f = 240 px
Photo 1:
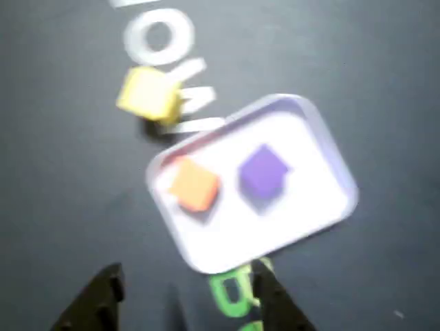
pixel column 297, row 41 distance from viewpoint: 7 inches.
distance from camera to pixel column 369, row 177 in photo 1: 7 inches.
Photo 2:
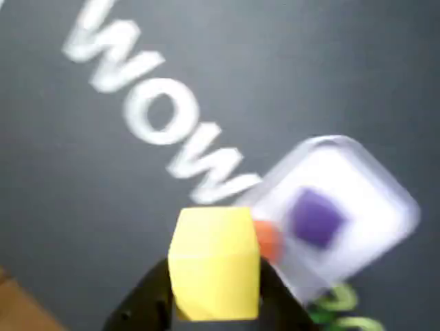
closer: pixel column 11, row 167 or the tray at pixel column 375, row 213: The tray at pixel column 375, row 213.
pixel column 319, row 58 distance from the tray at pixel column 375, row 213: 5 inches.
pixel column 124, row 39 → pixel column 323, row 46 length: 5 inches.
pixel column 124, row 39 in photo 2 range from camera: 7 inches.
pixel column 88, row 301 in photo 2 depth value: 9 inches.
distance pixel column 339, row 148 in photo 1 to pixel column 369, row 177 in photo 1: 1 inch.
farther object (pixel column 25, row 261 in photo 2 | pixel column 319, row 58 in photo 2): Pixel column 25, row 261 in photo 2.
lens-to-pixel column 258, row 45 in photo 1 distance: 7 inches.
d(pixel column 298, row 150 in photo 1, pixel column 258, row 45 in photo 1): 3 inches.
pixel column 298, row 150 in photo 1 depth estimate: 7 inches.
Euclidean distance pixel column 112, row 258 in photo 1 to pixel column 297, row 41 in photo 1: 8 inches.
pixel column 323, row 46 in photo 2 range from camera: 6 inches.
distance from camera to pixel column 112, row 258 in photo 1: 7 inches.
